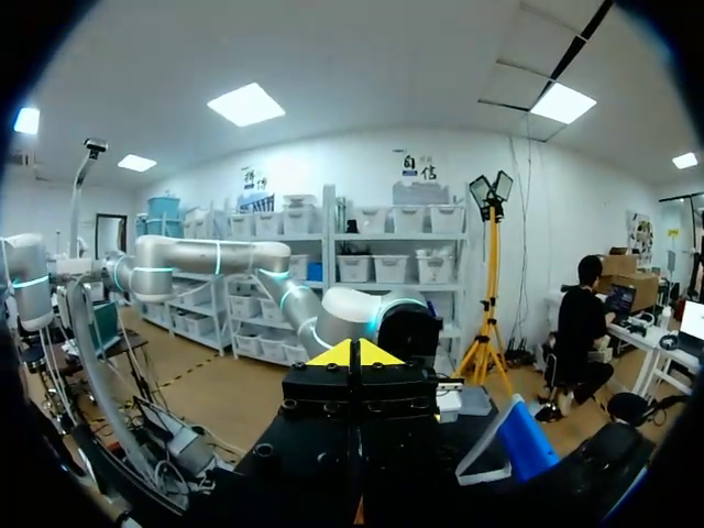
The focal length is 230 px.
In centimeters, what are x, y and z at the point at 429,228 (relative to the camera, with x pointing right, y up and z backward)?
(62.0, 24.3, -190.1)

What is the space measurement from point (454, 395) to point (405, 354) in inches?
20.84

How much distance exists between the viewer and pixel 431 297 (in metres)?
2.321

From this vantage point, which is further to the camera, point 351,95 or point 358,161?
point 358,161

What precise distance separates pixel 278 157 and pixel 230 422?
283.7cm

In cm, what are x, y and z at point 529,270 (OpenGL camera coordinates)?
(194.0, -14.9, -207.4)

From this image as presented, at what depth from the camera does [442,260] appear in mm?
1746

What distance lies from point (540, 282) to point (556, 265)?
12.30 inches

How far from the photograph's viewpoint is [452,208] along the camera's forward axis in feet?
5.759

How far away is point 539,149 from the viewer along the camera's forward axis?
1.972 m

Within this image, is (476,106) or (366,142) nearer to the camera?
(476,106)

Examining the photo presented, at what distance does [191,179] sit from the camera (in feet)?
9.626

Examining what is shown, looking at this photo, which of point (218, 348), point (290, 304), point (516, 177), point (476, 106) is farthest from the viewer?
point (218, 348)

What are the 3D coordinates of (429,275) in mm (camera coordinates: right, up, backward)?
(587, -151, -1804)

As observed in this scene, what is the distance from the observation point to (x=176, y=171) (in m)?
2.951

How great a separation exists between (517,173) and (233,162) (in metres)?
3.654

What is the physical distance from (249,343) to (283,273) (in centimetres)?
191.7

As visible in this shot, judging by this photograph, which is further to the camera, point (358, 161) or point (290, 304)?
point (358, 161)

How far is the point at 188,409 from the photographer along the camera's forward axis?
1184mm

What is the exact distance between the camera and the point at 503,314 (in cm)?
213.7

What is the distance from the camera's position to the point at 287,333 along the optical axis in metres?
2.295

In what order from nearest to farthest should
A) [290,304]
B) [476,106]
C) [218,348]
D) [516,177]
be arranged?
1. [290,304]
2. [476,106]
3. [516,177]
4. [218,348]

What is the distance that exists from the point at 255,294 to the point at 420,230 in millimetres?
1837
